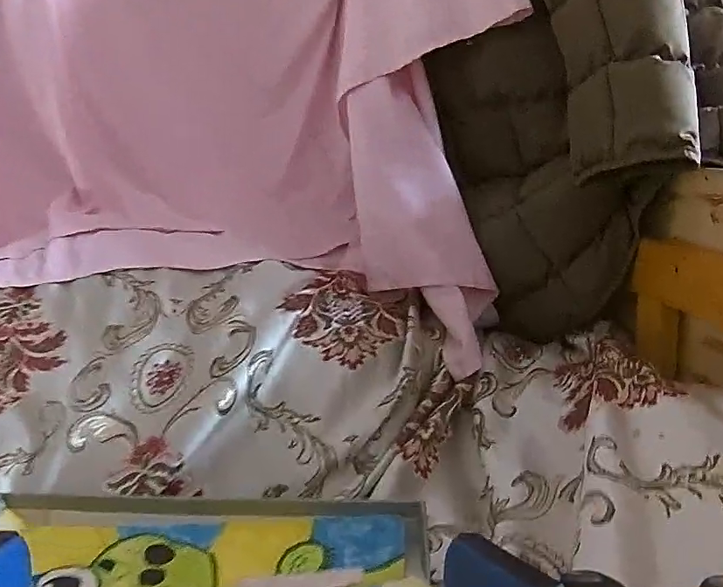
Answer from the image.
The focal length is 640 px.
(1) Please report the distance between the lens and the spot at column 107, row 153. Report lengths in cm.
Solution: 87.6cm.
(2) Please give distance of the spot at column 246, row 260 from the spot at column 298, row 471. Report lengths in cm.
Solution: 28.3cm.
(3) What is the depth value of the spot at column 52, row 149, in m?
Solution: 0.855m.
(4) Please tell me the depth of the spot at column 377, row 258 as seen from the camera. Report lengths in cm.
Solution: 68.0cm.
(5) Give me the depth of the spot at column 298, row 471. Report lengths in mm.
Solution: 492mm.
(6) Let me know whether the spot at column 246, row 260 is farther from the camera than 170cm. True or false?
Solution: False.
